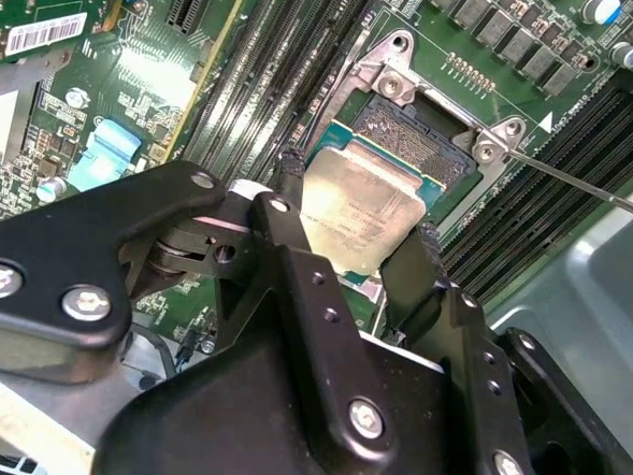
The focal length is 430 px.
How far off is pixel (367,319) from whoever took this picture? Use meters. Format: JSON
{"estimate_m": 0.223}
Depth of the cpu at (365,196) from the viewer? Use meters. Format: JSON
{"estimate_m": 0.141}
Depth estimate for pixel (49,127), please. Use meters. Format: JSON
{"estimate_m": 0.172}
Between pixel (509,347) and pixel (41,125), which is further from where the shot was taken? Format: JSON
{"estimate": "pixel (41,125)"}
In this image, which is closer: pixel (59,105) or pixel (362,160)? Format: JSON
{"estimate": "pixel (362,160)"}
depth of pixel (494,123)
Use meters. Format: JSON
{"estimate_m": 0.164}
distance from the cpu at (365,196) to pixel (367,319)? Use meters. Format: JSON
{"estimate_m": 0.100}
